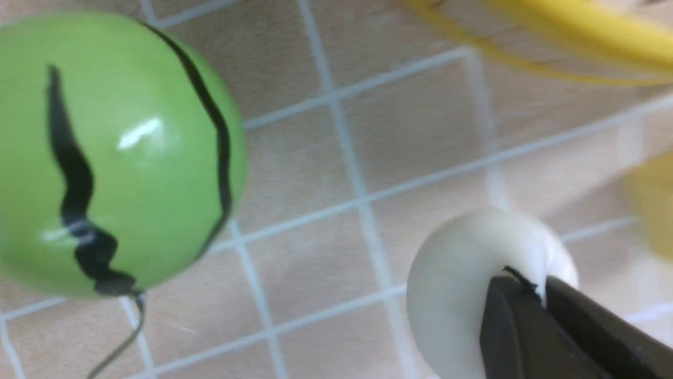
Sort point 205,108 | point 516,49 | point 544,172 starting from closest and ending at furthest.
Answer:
point 205,108 < point 516,49 < point 544,172

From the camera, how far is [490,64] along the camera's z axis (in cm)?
16.9

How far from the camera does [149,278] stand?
128 millimetres

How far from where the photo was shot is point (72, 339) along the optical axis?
189mm

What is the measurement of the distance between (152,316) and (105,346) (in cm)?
2.3

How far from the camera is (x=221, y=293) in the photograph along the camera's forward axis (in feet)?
0.61

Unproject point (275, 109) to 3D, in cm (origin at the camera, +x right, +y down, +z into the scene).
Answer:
(-2.3, -3.1, 17.0)

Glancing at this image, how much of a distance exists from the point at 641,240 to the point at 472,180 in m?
0.07

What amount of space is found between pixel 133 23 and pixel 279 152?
0.227 feet

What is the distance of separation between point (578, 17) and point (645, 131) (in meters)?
0.10

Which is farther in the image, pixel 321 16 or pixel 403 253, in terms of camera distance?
pixel 403 253

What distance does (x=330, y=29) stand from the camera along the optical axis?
164 millimetres

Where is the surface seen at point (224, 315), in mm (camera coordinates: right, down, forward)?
(-46, 48, 189)

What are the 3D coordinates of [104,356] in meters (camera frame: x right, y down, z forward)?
(-0.094, 0.064, 0.192)

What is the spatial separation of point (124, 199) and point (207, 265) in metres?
0.08

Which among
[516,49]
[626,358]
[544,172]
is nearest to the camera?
[626,358]

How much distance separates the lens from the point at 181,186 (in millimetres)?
117

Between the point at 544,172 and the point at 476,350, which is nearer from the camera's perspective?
the point at 476,350

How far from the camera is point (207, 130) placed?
0.389 ft

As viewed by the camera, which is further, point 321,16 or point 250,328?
point 250,328

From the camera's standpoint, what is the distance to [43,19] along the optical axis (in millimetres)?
110

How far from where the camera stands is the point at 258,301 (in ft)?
0.62

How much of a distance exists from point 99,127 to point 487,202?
135 mm
